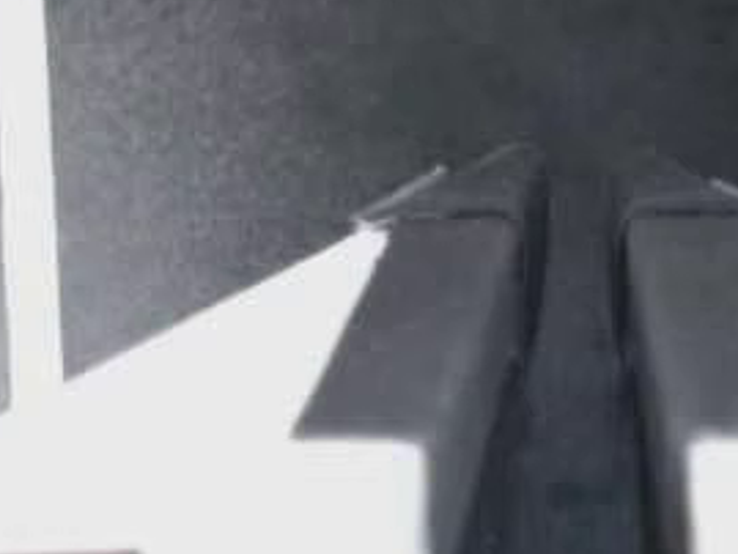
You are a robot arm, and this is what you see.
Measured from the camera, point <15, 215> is 30.9 cm away.
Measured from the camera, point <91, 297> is 30.4 cm away.
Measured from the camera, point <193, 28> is 31.0 cm away.
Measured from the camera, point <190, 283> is 30.1 cm away.
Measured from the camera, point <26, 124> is 31.2 cm away.
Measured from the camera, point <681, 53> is 29.1 cm away.
